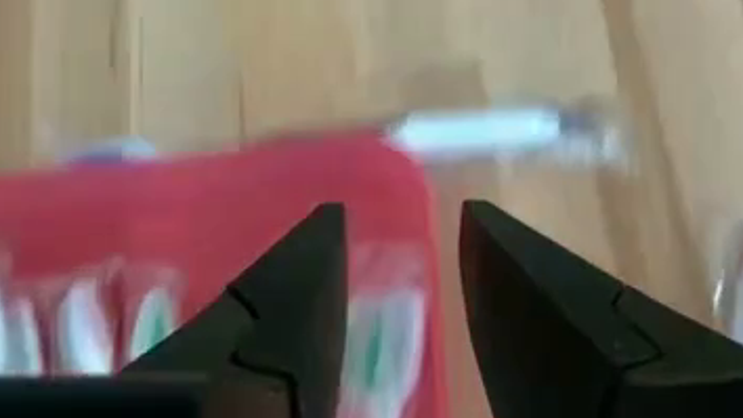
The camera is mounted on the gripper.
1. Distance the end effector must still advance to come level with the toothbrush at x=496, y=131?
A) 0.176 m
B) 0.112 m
B)
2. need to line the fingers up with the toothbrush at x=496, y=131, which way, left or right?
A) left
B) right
B)
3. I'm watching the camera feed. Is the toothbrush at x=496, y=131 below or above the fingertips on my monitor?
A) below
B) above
B)
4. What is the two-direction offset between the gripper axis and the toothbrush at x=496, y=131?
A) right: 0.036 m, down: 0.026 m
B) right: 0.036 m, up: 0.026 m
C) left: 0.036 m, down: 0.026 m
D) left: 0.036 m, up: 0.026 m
A)
